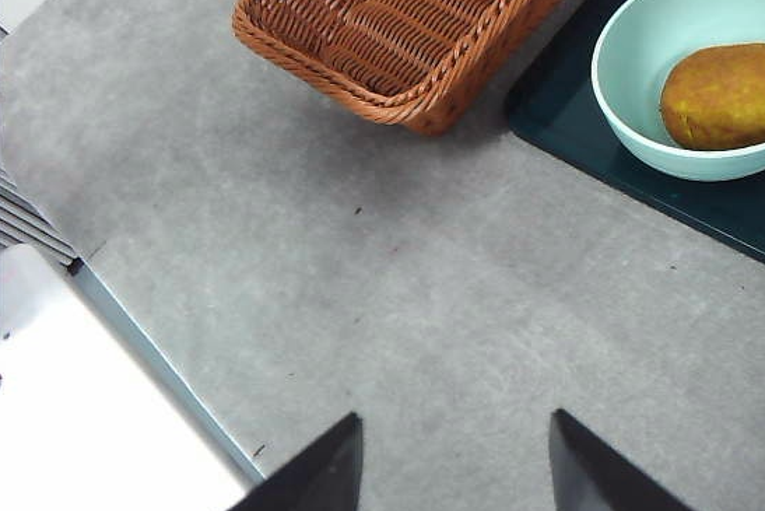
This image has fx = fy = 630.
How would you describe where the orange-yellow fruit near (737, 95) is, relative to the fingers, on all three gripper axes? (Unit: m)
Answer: Go 0.135 metres to the right, 0.045 metres up and 0.210 metres forward.
